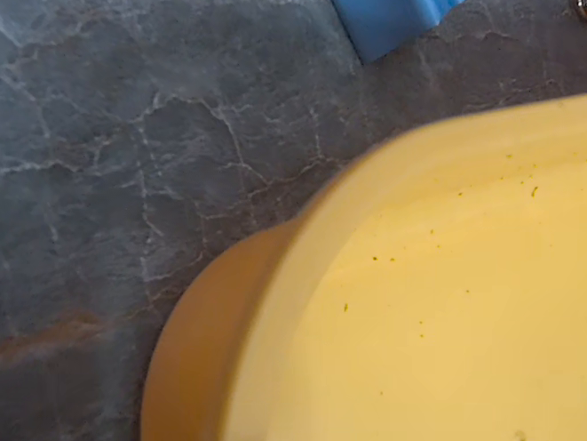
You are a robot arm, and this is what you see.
**is the spot at pixel [452, 398] behind the spot at pixel [50, 256] depth-wise
Yes or no?**
Yes

**Along the optical axis, what's the offset from the spot at pixel [99, 308] to the spot at pixel [526, 13], in metres? No need to be exact. Number only.**
0.09

**Looking at this photo, what's the depth of the spot at pixel [10, 53], in metres? No need to be exact. Number only.**
0.12

